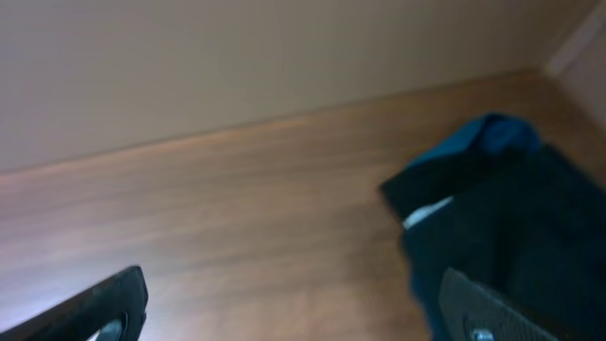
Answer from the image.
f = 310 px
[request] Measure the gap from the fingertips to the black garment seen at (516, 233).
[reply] 32.7 centimetres
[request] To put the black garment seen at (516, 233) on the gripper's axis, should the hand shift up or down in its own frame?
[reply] down
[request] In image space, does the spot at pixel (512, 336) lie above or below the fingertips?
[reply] below
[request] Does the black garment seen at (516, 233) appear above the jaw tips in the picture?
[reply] yes
